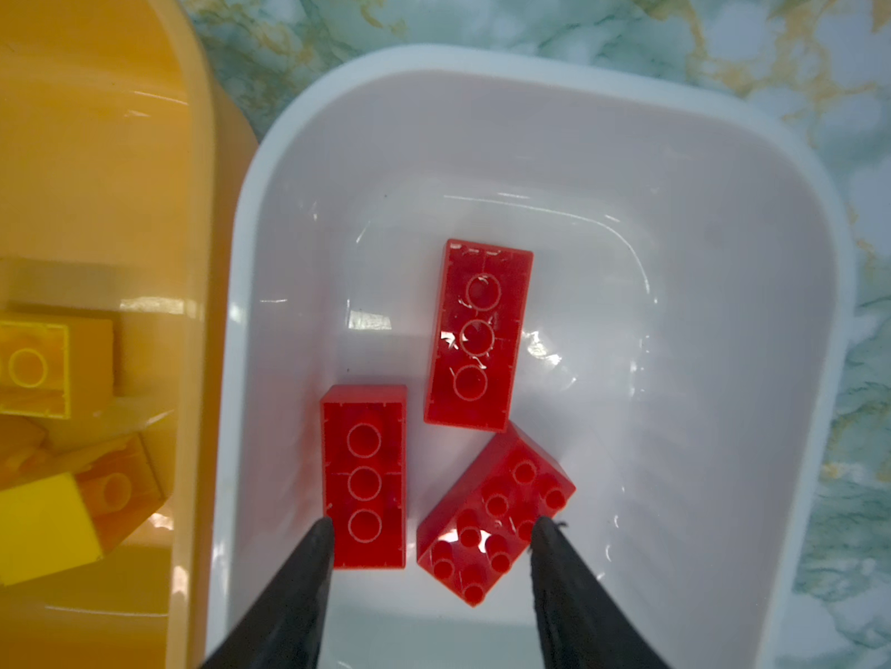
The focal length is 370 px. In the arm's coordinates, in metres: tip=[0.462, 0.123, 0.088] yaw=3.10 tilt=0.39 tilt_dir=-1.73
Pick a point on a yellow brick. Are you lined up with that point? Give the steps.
Yellow brick: pixel (9, 363)
Going straight down, the gripper lands at: (417, 437)
Offset right in the picture ≈ -0.145 m
Offset up in the picture ≈ 0.036 m
Picture right, in the arm's axes = (cos(yaw), sin(yaw)) = (cos(3.10), sin(3.10)) = (-0.999, 0.042)
Picture up, in the arm's axes = (-sin(yaw), cos(yaw)) = (-0.042, -0.999)
Move = offset right · picture right + offset up · picture up = -0.145 · (-0.999, 0.042) + 0.036 · (-0.042, -0.999) = (0.143, -0.042) m
Target = tip + move = (0.462, 0.123) + (0.143, -0.042) = (0.605, 0.081) m
Length of the move = √(0.143² + (-0.042)²) = 0.149 m
Lined up (within 0.02 m)? 0.149 ≥ 0.02, so no
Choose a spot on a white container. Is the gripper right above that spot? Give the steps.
White container: pixel (674, 207)
Going straight down, the gripper lands at: (417, 437)
Offset right in the picture ≈ 0.089 m
Offset up in the picture ≈ 0.087 m
Picture right, in the arm's axes = (cos(yaw), sin(yaw)) = (cos(3.10), sin(3.10)) = (-0.999, 0.042)
Picture up, in the arm's axes = (-sin(yaw), cos(yaw)) = (-0.042, -0.999)
Move = offset right · picture right + offset up · picture up = 0.089 · (-0.999, 0.042) + 0.087 · (-0.042, -0.999) = (-0.093, -0.083) m
Target = tip + move = (0.462, 0.123) + (-0.093, -0.083) = (0.369, 0.040) m
Length of the move = √((-0.093)² + (-0.083)²) = 0.125 m
Lined up (within 0.02 m)? 0.125 ≥ 0.02, so no
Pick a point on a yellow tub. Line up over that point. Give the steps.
Yellow tub: pixel (61, 145)
Going straight down, the gripper lands at: (417, 437)
Offset right in the picture ≈ -0.138 m
Offset up in the picture ≈ 0.113 m
Picture right, in the arm's axes = (cos(yaw), sin(yaw)) = (cos(3.10), sin(3.10)) = (-0.999, 0.042)
Picture up, in the arm's axes = (-sin(yaw), cos(yaw)) = (-0.042, -0.999)
Move = offset right · picture right + offset up · picture up = -0.138 · (-0.999, 0.042) + 0.113 · (-0.042, -0.999) = (0.133, -0.119) m
Target = tip + move = (0.462, 0.123) + (0.133, -0.119) = (0.595, 0.004) m
Length of the move = √(0.133² + (-0.119)²) = 0.178 m
Lined up already (within 0.02 m)? 0.178 ≥ 0.02, so no
